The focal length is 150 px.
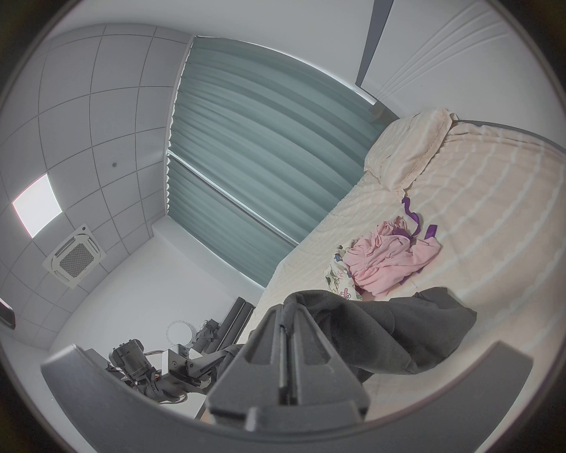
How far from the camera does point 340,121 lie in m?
1.183

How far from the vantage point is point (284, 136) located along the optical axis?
1.423 metres

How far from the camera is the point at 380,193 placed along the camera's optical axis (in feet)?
2.121

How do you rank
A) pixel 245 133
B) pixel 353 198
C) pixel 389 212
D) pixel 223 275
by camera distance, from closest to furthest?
pixel 389 212 → pixel 353 198 → pixel 245 133 → pixel 223 275

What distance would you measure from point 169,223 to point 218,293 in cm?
186.2

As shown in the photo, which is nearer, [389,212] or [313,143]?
[389,212]

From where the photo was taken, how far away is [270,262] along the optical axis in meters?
2.603

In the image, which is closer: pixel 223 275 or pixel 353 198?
pixel 353 198

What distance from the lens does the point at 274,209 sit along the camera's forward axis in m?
1.957

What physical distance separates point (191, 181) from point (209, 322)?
2359 mm

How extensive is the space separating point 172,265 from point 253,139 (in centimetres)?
291.8

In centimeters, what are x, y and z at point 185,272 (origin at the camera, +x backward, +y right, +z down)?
(-277.3, -201.6, 93.5)

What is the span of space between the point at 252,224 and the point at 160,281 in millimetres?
2269

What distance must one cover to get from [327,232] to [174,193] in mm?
2842

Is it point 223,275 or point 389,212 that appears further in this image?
point 223,275

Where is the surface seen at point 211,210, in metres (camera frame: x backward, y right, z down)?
(-2.381, -1.174, -0.266)

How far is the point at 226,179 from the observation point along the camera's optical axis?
194.3 cm

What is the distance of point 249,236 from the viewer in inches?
94.44

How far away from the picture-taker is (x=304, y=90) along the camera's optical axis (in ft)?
3.652

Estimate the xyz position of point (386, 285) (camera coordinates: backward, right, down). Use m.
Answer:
(-0.327, 0.263, 0.148)

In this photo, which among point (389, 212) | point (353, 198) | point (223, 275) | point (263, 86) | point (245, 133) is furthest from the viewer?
point (223, 275)

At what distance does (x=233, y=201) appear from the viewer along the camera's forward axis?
6.864ft

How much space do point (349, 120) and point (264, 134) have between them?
868 millimetres
